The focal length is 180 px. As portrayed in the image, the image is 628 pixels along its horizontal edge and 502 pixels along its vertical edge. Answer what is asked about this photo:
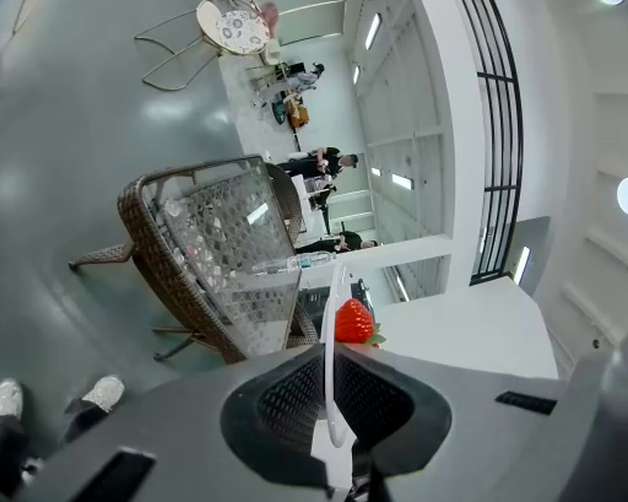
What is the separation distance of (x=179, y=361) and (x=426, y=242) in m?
2.59

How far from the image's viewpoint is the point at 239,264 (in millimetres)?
475

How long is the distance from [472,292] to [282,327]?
9.993 ft

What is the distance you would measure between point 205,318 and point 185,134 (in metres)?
1.36

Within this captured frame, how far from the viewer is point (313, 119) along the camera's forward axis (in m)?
5.37

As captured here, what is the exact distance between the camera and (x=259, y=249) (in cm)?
59.3

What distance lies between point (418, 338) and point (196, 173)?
2648 mm

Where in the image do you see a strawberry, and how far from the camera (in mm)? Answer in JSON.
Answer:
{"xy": [353, 320], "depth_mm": 116}

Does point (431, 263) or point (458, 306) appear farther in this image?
point (431, 263)

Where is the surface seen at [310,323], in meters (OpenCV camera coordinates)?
(-0.020, 0.412, 1.012)

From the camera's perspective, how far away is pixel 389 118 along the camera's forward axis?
343.4cm

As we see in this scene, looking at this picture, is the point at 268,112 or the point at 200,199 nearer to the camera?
the point at 200,199

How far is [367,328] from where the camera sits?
11.5cm

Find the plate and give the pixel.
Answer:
[330,347]

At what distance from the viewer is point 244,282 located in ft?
1.57

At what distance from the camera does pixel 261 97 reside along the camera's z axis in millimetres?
3091

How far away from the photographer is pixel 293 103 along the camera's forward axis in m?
4.57

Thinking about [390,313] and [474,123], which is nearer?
[474,123]

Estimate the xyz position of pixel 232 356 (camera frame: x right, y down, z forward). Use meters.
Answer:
(-0.198, 0.251, 0.391)
